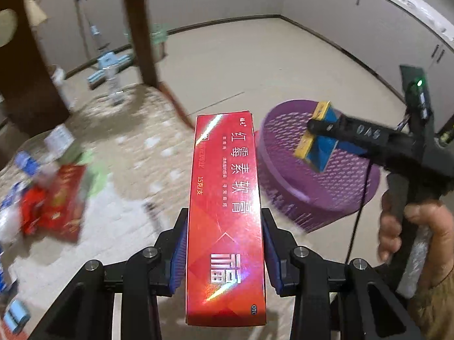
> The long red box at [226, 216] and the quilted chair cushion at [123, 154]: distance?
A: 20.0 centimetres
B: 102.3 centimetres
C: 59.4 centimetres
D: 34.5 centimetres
A: 20.0 centimetres
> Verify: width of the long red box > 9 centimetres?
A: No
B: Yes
A: No
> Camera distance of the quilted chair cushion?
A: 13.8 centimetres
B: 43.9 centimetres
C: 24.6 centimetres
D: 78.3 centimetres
C: 24.6 centimetres
